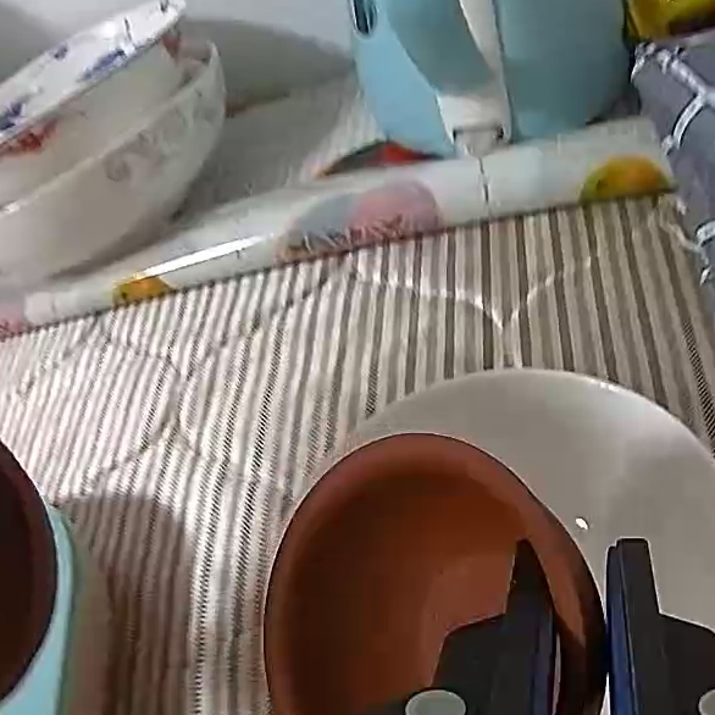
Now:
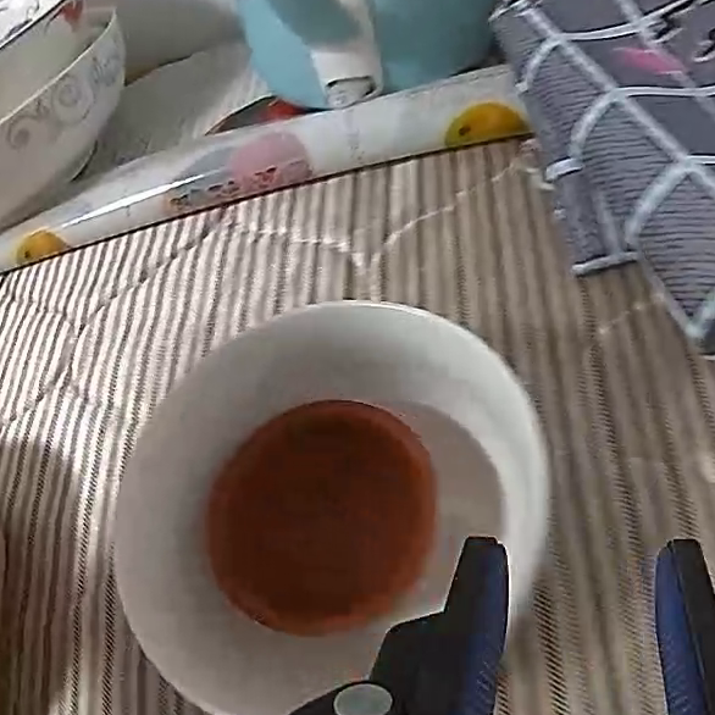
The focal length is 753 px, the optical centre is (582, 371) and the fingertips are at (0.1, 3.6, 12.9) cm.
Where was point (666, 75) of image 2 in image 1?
out of view
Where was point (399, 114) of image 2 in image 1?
[533, 165]
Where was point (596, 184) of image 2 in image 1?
out of view
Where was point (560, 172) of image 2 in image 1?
[712, 233]
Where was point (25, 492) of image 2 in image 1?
[131, 545]
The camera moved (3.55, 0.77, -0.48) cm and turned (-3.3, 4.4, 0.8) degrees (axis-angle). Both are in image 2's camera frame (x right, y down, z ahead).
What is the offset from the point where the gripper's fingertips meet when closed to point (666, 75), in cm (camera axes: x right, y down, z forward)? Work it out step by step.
Same point in image 1: out of view, so can't triangulate
Depth by eye ~ 27.9 cm
Right of the camera ~ 3.3 cm
Down from the camera ~ -11.7 cm
Offset = (right, down, depth) - fingertips = (3.3, -11.7, 27.9) - (0.1, 3.6, 12.9) = (3.2, -15.3, 15.0) cm
If I closed now, would that point be between the fingertips? no
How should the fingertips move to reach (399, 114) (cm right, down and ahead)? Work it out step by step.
Same point in image 1: (533, 165)
Lens distortion: too large to triangulate
Depth by eye ~ 32.1 cm
Right of the camera ~ -8.3 cm
Down from the camera ~ -11.7 cm
Offset = (right, down, depth) - fingertips = (-8.3, -11.7, 32.1) - (0.1, 3.6, 12.9) = (-8.4, -15.3, 19.2) cm
If I closed now, would that point be between the fingertips? no
